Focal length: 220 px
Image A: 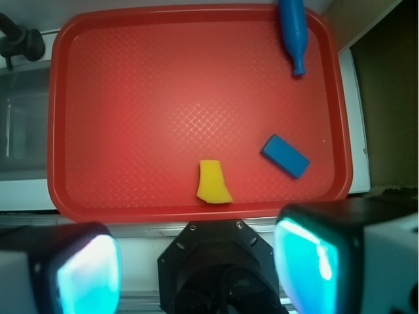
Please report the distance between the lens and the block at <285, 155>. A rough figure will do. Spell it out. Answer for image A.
twelve inches
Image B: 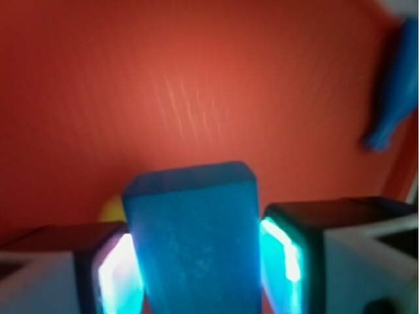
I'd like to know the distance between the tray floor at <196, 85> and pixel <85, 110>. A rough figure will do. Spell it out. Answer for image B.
three inches
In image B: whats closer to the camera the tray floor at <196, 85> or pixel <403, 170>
the tray floor at <196, 85>
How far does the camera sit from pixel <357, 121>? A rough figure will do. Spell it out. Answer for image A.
thirteen inches
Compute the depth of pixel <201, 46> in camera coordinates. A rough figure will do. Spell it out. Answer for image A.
thirteen inches
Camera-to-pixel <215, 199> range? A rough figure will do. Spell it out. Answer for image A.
twelve inches
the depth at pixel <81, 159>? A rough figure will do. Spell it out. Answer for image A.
twelve inches
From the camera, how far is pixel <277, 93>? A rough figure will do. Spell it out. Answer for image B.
six inches
